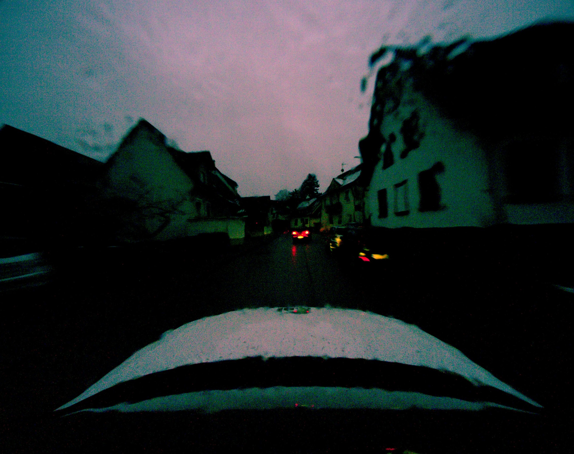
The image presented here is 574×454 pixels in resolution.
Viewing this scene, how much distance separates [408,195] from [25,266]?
12418 millimetres

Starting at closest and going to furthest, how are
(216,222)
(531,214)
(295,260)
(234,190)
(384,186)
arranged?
1. (531,214)
2. (295,260)
3. (384,186)
4. (216,222)
5. (234,190)

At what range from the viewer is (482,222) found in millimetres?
6238

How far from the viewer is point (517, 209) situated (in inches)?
245

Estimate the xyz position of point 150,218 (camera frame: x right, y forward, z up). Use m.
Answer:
(-10.57, 16.17, 0.51)

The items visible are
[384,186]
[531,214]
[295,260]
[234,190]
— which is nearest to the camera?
[531,214]

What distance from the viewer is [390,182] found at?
11.9m

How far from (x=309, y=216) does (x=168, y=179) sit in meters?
40.7

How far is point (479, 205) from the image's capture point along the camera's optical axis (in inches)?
248

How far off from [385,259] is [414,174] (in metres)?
4.72

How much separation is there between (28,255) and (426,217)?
11.8 m

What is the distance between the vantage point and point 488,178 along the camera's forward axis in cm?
627

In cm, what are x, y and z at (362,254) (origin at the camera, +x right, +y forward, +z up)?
(244, 736, -96)

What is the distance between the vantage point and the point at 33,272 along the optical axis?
425 centimetres

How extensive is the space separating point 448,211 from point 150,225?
18.2m

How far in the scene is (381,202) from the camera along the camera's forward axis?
1354 cm

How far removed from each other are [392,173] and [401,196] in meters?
1.62

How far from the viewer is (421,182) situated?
9.11m

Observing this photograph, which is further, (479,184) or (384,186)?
(384,186)

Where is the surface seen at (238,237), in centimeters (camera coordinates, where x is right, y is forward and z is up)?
(-427, 1757, -99)

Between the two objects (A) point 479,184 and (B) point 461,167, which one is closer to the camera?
(A) point 479,184

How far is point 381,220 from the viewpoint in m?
13.5

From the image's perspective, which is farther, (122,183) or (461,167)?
(122,183)
